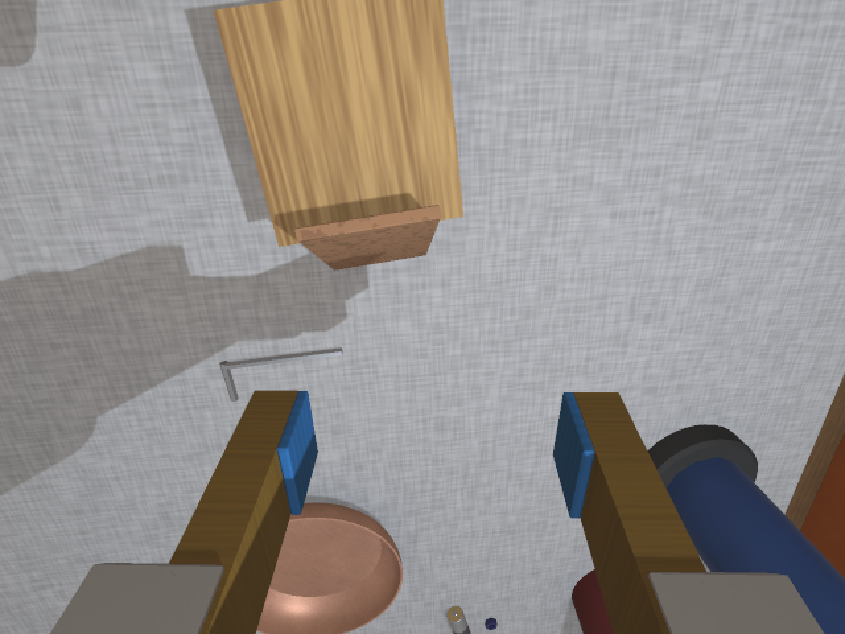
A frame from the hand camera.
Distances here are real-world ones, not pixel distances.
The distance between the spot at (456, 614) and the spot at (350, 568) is 0.109 meters.
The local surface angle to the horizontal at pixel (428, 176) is 0 deg.
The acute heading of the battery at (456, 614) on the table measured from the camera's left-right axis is 75 deg.
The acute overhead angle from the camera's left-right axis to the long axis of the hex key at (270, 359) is 4 deg.
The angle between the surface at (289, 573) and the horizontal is 0 deg.
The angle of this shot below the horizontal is 63 deg.
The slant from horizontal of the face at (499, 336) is 0 deg.
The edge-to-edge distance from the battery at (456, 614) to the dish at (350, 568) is 0.075 meters.
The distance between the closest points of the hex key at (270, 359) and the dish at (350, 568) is 0.085 meters.
